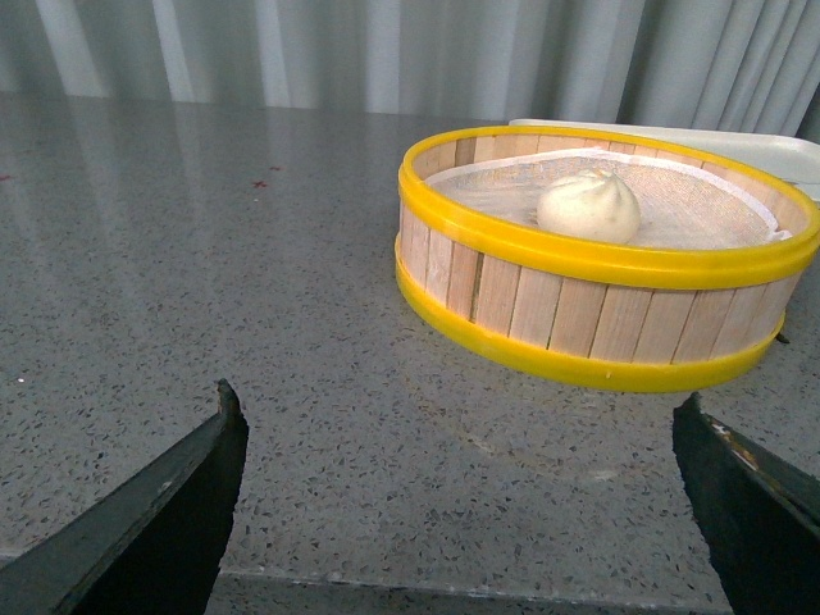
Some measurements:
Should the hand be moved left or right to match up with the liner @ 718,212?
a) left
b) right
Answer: b)
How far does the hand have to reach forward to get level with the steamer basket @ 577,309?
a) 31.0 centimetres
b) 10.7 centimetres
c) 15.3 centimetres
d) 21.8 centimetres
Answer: b)
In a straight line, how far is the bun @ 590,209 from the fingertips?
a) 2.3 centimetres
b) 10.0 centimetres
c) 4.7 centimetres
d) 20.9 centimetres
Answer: d)
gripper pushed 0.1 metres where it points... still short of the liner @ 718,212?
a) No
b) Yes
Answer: b)
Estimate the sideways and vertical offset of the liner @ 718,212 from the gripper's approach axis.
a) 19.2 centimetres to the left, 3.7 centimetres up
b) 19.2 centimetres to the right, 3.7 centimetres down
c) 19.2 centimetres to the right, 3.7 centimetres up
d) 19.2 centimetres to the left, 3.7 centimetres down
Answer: b)
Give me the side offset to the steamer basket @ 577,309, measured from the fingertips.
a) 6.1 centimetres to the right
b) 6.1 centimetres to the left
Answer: a)
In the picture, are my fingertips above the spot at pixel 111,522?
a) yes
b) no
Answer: a)
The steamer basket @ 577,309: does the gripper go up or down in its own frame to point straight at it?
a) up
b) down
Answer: b)
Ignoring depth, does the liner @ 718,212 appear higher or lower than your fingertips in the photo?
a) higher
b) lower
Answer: a)
